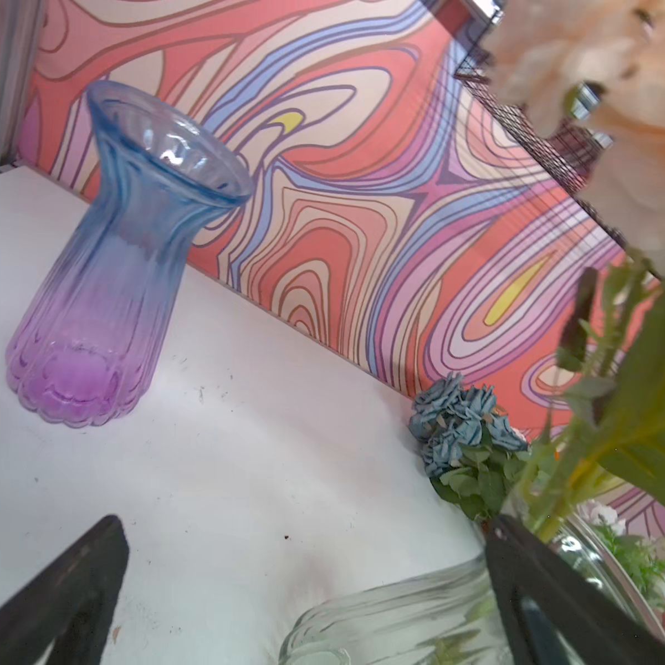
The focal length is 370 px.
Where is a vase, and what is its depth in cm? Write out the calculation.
Pixel: (86, 342)
Edges: (82, 425), (178, 111)
Apparent size = sqrt((178 - 82)^2 + (425 - 111)^2) = 328 px
Physical size: about 22.9 cm
Depth = focal length * physical size / apparent size = 370 * 22.9 / 328 = 25.8 cm
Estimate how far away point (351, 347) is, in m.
0.67
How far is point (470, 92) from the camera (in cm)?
47.7
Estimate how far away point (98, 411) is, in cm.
29.1
